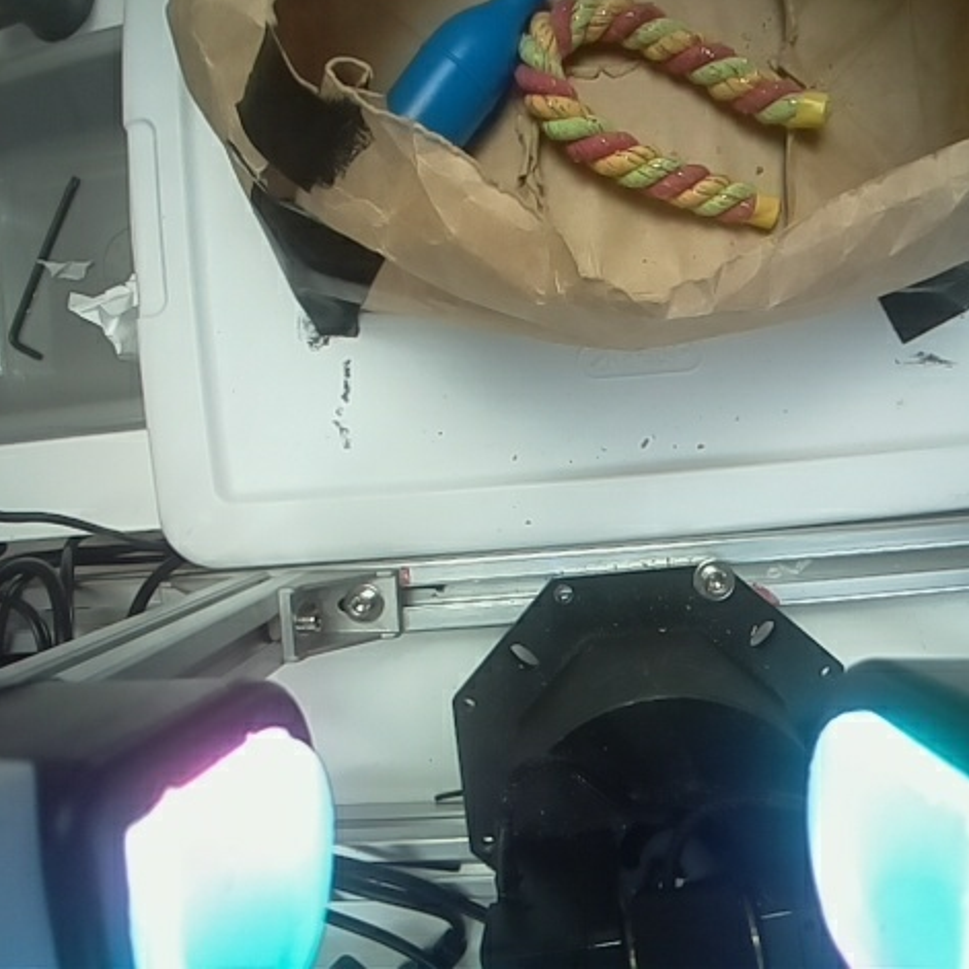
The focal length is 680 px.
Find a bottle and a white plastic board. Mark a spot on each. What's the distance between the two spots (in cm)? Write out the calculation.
Bottle: at (461, 60), depth ~ 25.1 cm
White plastic board: at (636, 437), depth ~ 27.5 cm
Difference in the image plane ~ 15.8 cm
Depth difference = 27.5 - 25.1 = 2.4 cm
Straight-line distance = sqrt(difference in the image plane**2 + depth difference**2) = sqrt(15.8**2 + 2.4**2) = 16.0 cm
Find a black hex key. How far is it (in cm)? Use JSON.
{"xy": [38, 270], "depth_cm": 29.7}
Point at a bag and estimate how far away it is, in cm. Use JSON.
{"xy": [595, 291], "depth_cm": 16.5}
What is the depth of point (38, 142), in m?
0.299
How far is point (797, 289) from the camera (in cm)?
16.1
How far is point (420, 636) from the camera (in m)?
0.281
